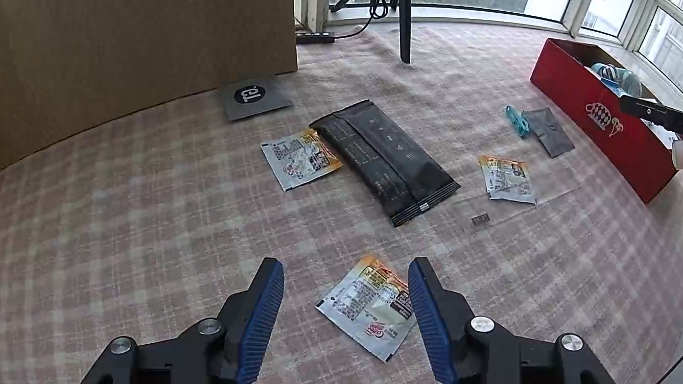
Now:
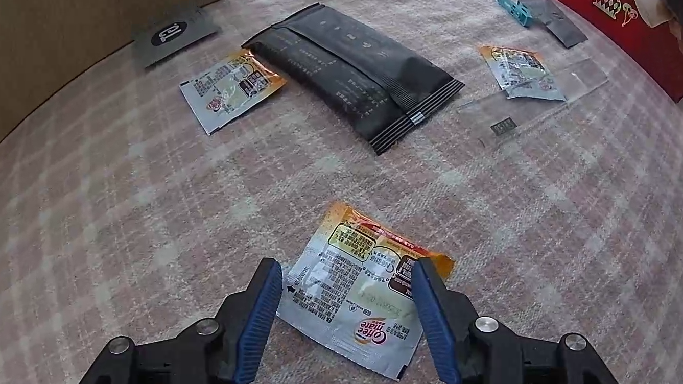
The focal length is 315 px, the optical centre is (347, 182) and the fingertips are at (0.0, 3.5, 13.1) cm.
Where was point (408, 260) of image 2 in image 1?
[404, 293]
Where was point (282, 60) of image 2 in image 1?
[341, 147]
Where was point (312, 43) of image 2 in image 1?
[362, 139]
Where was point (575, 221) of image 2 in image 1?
[518, 287]
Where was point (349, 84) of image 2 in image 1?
[384, 176]
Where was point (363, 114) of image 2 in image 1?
[390, 199]
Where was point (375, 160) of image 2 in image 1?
[392, 230]
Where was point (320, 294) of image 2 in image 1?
[349, 304]
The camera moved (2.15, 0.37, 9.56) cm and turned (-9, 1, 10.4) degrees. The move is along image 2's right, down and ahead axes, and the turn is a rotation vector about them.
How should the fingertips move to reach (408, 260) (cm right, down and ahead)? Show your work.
Match in image 1: (404, 293)
Lens distortion: too large to triangulate
Depth by eye ≈ 12.9 cm
Right of the camera = (x - centre x) * depth / focal length = (408 - 347) * 12.9 / 315 = 2.5 cm
Down from the camera = (y - centre y) * depth / focal length = (260 - 182) * 12.9 / 315 = 3.2 cm
From the fingertips = (right, down, depth) - fingertips = (2.5, 3.2, 12.9) - (0.0, 3.5, 13.1) = (2.5, -0.3, -0.2) cm
Between the fingers? maybe
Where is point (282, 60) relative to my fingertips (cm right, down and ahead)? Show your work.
Match in image 1: (341, 147)
Lens distortion: too large to triangulate
Depth by eye ≈ 19.2 cm
Right of the camera ≈ -4.2 cm
Down from the camera ≈ -8.0 cm
From the fingertips = (right, down, depth) - fingertips = (-4.2, -8.0, 19.2) - (0.0, 3.5, 13.1) = (-4.2, -11.5, 6.1) cm
Between the fingers? no
